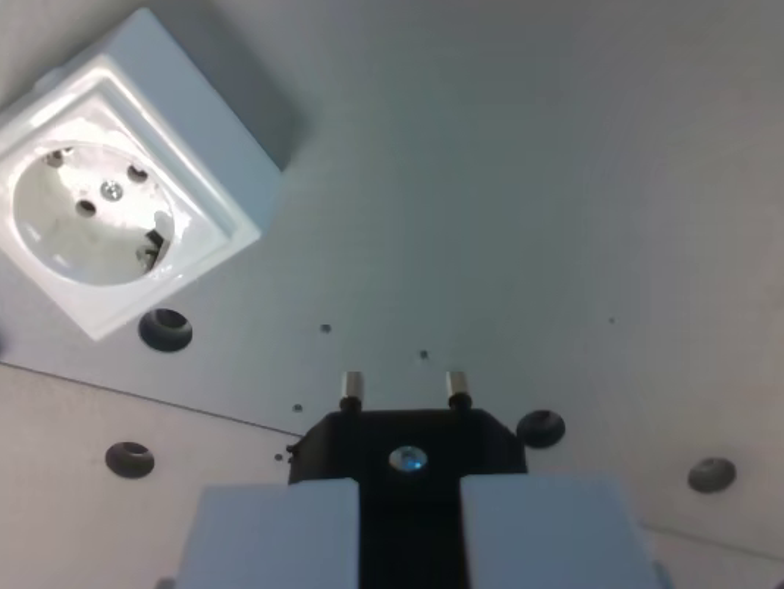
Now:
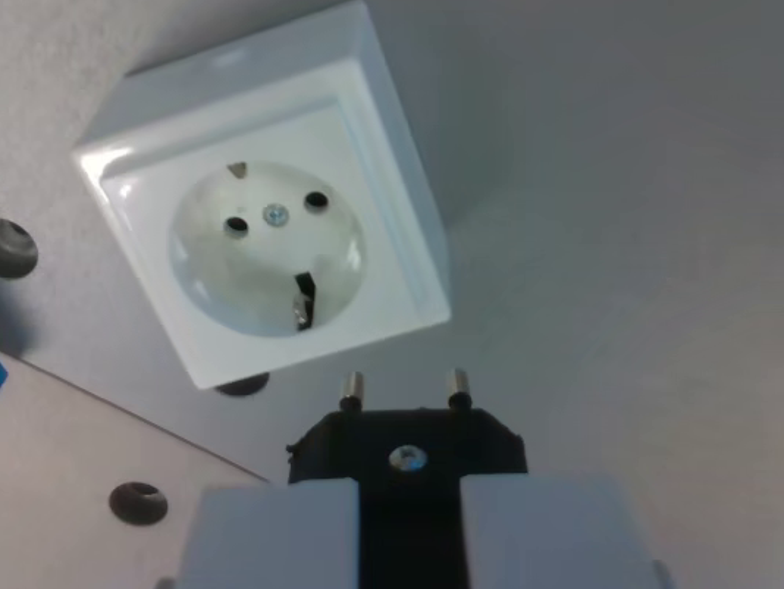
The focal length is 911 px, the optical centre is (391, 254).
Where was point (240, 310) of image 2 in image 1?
[99, 271]
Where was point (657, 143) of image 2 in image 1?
[422, 56]
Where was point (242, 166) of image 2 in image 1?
[59, 159]
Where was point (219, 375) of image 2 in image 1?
[101, 326]
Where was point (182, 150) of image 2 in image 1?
[4, 157]
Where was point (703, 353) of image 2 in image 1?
[535, 222]
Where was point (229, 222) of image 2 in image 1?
[80, 205]
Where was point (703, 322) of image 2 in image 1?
[524, 195]
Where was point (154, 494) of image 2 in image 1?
[144, 453]
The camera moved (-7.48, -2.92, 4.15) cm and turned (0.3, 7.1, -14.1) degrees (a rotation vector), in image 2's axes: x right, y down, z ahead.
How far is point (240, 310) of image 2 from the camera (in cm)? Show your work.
Same point in image 1: (99, 271)
Lens distortion: small
Corrected for the turn = (99, 271) rotated by (-0.3, -7.1, 14.1) degrees = (-26, 187)
Shift in x = -26 - 240 = -266 px
Pixels from centre = -26 - 391 = -417 px
Depth = (focal length * move right - pixels from centre * move ahead) / shift = (911 * (-7.48) - (-417) * 4.15) / (-266) = (-6814.28 - (-1730.55)) / (-266) = -5083.73 / (-266) = 19.1 cm
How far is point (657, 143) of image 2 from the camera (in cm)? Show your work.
Same point in image 1: (422, 56)
Lens distortion: small
Corrected for the turn = (422, 56) rotated by (-0.3, -7.1, 14.1) degrees = (357, 61)
Shift in x = 357 - 657 = -300 px
Pixels from centre = 357 - 391 = -34 px
Depth = (focal length * move right - pixels from centre * move ahead) / shift = (911 * (-7.48) - (-34) * 4.15) / (-300) = (-6814.28 - (-141.1)) / (-300) = -6673.18 / (-300) = 22.2 cm
